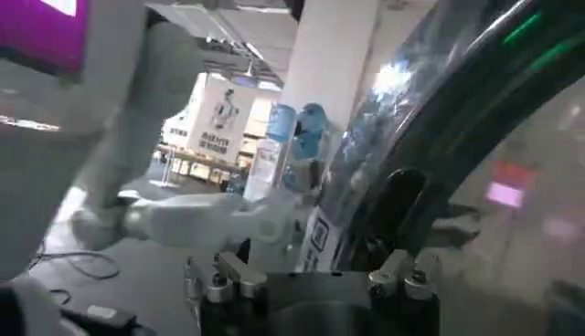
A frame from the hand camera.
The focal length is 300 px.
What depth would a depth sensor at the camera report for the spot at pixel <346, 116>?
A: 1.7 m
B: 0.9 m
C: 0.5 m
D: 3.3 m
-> D
